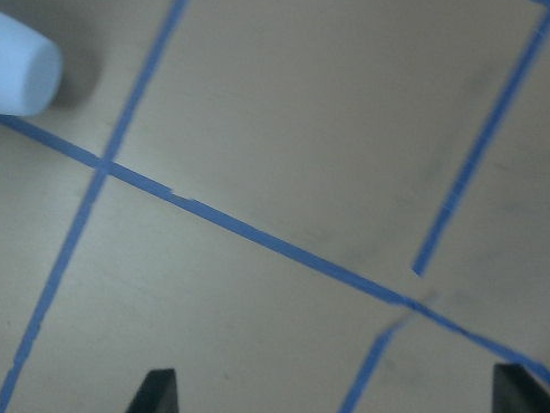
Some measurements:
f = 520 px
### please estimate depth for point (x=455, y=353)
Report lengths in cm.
38 cm

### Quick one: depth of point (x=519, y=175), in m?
0.37 m

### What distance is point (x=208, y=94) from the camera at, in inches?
15 in

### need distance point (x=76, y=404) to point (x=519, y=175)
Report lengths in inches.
15 in

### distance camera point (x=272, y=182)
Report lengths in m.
0.38 m

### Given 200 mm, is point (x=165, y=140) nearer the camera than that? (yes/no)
No

